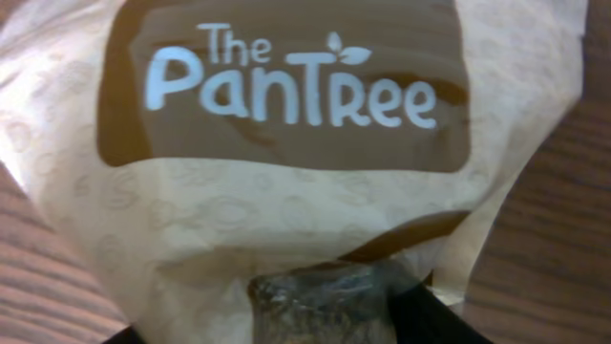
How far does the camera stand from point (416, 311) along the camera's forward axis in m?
0.07

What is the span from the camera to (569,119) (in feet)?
0.31

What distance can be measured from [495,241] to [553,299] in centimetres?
3.0

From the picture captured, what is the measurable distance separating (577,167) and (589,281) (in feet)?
0.13

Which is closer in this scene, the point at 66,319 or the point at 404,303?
the point at 404,303

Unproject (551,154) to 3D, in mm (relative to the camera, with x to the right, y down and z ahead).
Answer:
(76, -6, 96)

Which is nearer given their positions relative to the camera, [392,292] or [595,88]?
[392,292]

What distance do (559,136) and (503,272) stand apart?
0.05 meters

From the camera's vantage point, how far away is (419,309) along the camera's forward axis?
0.07m

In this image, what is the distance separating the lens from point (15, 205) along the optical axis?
0.11 m

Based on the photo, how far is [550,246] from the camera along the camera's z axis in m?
0.10

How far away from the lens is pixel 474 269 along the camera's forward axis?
10.3 cm

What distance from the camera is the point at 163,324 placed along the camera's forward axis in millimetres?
61

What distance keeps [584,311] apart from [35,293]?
19.6cm

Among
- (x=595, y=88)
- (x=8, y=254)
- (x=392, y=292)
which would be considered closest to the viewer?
(x=392, y=292)

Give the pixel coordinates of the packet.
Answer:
[287,220]

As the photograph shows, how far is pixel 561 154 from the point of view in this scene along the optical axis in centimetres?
9.6

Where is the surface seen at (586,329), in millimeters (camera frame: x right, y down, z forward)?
(96, 54, 106)
